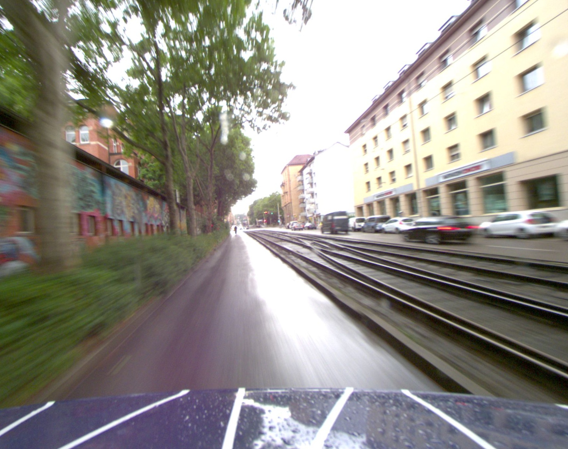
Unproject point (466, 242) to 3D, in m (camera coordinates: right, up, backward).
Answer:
(8.60, -0.92, -16.74)

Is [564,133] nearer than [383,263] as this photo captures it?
No

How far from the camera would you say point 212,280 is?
984 cm

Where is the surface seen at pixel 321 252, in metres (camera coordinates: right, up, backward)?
(1.77, -1.48, -16.95)

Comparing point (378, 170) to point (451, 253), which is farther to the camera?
point (378, 170)

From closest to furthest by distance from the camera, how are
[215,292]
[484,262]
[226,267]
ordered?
1. [215,292]
2. [484,262]
3. [226,267]

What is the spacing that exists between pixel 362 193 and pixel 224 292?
46095 millimetres

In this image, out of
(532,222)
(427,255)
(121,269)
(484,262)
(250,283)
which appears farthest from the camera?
(532,222)

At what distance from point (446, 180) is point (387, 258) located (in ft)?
70.8

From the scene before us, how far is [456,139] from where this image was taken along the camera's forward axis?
97.9 feet

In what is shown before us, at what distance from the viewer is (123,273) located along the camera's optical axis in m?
6.18

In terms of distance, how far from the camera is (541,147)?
22.4 metres

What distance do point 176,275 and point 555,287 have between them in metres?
7.91

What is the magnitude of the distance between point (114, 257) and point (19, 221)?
226 inches

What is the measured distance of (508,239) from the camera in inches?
768

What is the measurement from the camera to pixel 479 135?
89.7 feet

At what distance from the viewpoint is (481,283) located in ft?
26.5

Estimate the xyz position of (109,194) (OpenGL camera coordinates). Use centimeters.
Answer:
(-903, 154, -1522)

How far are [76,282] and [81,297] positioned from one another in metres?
0.83

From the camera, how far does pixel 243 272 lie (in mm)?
11113

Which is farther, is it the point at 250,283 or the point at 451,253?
the point at 451,253

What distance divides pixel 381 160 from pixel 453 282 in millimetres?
38132

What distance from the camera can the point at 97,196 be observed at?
45.5ft
